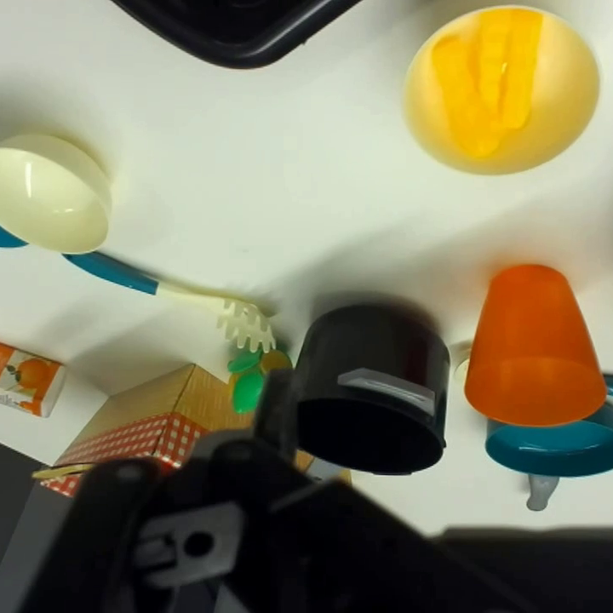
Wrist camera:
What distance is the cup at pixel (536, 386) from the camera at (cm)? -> Approximately 38.9 cm.
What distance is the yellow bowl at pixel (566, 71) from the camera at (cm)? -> Approximately 26.9 cm.
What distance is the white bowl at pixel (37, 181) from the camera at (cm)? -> Approximately 38.5 cm.
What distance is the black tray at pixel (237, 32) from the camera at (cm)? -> Approximately 27.7 cm.
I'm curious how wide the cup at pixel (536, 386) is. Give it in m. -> Approximately 0.072 m.
